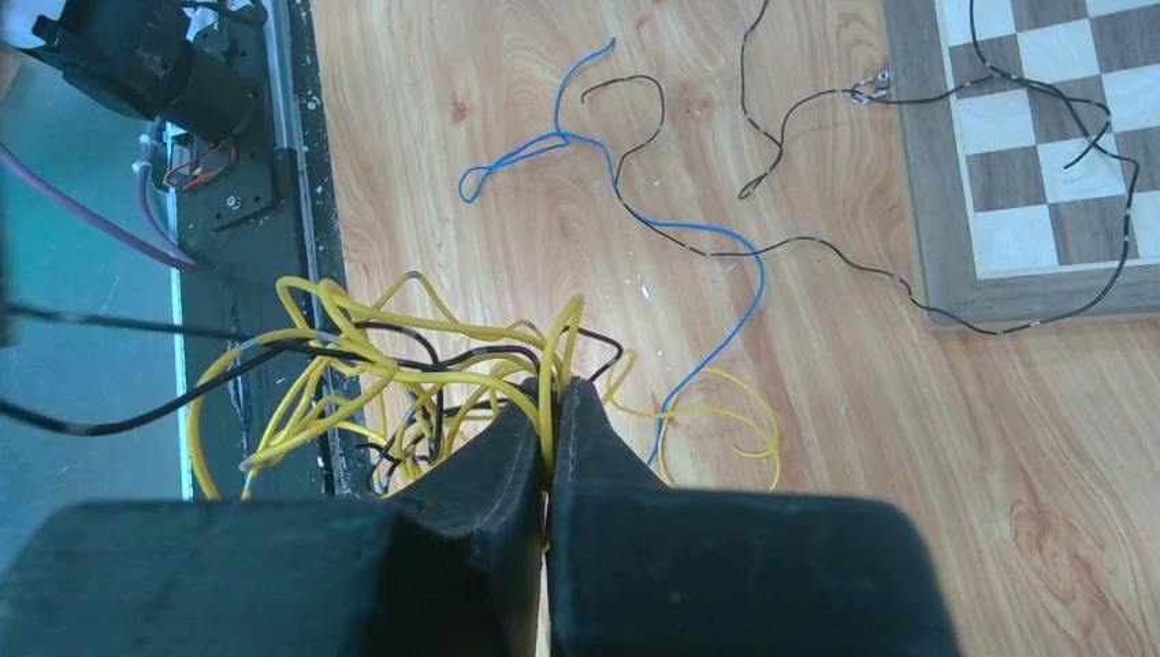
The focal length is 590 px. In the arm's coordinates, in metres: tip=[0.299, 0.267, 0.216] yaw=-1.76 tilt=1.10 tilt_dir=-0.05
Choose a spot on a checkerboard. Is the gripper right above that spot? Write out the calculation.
Checkerboard: pixel (1081, 44)
Where the gripper would land: (662, 425)
Error right in the picture ≈ 0.215 m
Error up in the picture ≈ 0.179 m
Picture right, in the arm's axes = (cos(yaw), sin(yaw)) = (cos(-1.76), sin(-1.76)) = (-0.188, -0.982)
Picture up, in the arm's axes = (-sin(yaw), cos(yaw)) = (0.982, -0.188)
Move = error right × picture right + error up × picture up = 0.215 × (-0.188, -0.982) + 0.179 × (0.982, -0.188) = (0.135, -0.245) m
Goal = tip + move = (0.299, 0.267) + (0.135, -0.245) = (0.434, 0.022) m
Distance to move = √(0.135² + (-0.245)²) = 0.280 m
Lined up (within 0.02 m)? 0.280 ≥ 0.02, so no
